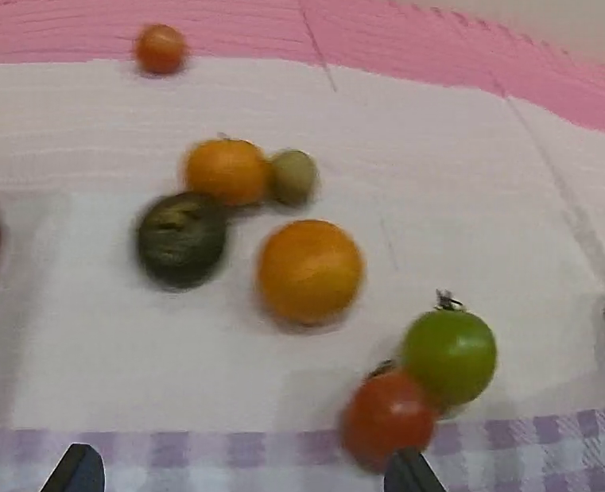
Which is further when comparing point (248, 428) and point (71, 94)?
point (71, 94)

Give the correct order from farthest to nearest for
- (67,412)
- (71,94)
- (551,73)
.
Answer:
(551,73) → (71,94) → (67,412)

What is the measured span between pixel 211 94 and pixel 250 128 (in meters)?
0.04

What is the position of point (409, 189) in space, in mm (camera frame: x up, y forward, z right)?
(31, 255, 56)

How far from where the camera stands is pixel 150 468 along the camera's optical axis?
144 millimetres

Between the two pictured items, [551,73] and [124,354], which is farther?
[551,73]

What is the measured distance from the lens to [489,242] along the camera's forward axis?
0.794 feet

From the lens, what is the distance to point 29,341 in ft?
0.54

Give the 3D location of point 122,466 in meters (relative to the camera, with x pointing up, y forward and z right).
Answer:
(-0.072, 0.142, -0.059)

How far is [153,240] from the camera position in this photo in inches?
7.14

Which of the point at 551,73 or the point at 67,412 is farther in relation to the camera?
the point at 551,73

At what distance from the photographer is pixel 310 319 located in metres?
0.18

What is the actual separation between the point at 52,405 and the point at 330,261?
113mm

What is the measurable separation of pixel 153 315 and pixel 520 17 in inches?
19.12

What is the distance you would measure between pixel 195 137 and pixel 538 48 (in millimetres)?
392

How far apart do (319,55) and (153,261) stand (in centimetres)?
21.9

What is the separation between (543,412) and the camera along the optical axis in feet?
0.61

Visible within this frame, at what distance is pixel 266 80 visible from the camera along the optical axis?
300 millimetres

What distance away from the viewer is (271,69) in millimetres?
309

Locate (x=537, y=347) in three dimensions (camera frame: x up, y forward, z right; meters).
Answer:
(-0.043, 0.206, 0.110)

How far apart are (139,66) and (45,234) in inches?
5.80

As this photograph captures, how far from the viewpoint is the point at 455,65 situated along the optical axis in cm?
36.7

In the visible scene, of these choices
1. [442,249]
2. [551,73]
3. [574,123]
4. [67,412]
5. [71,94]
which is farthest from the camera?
[551,73]
